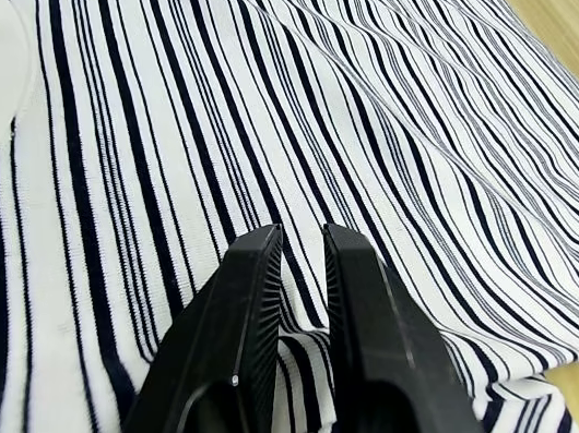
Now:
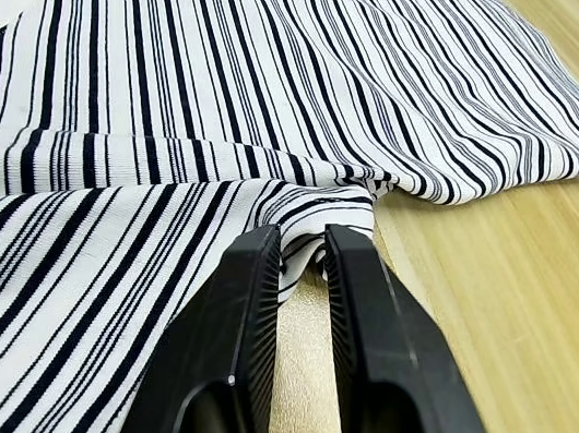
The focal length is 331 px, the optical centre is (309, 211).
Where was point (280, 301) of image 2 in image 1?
hidden
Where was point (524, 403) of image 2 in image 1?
out of view
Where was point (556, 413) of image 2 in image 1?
out of view
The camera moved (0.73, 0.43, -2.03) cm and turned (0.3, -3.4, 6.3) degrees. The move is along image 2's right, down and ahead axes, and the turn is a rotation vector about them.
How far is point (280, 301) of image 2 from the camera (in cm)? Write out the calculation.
Match in image 1: hidden, so can't triangulate
Depth by eye ≈ 11.0 cm
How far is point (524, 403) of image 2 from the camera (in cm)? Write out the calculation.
Match in image 1: out of view, so can't triangulate
Depth by eye ≈ 12.0 cm
